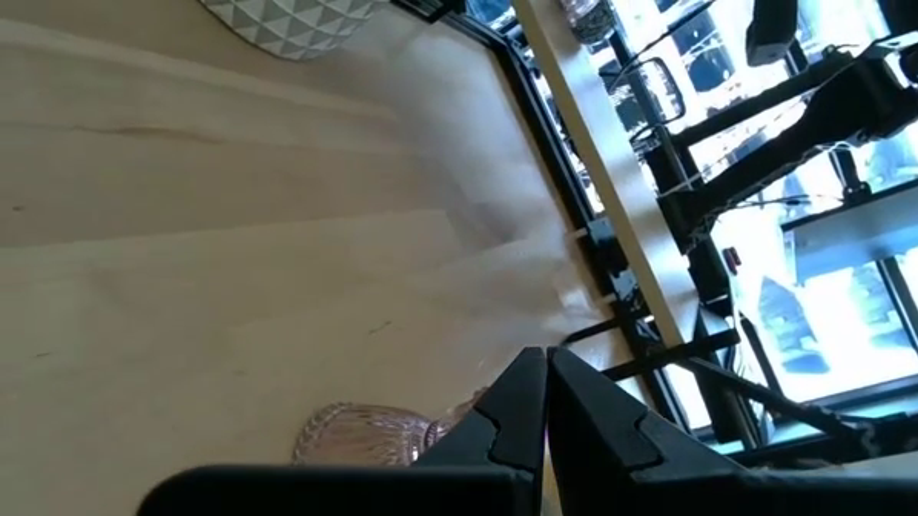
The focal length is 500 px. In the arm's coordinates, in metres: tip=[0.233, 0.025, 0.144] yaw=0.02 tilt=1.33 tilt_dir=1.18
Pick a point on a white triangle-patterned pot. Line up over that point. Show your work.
White triangle-patterned pot: pixel (295, 28)
Where the gripper would land: (144, 500)
Offset right in the image ~ -0.052 m (measured parallel to the ground, though from here the point appears right of the landing spot)
Offset up in the image ~ 0.254 m
Image right, in the arm's axes = (cos(yaw), sin(yaw)) = (cos(0.02), sin(0.02)) = (1.000, 0.020)
Image up, in the arm's axes = (-sin(yaw), cos(yaw)) = (-0.020, 1.000)
Move = offset right * image right + offset up * image up = -0.052 * (1.000, 0.020) + 0.254 * (-0.020, 1.000) = (-0.057, 0.253) m
New position = tip + move = (0.233, 0.025) + (-0.057, 0.253) = (0.176, 0.278) m
Distance to move = sqrt((-0.057)**2 + 0.253**2) = 0.259 m
Lined up before moving (within 0.02 m)? 0.259 >= 0.02, so no
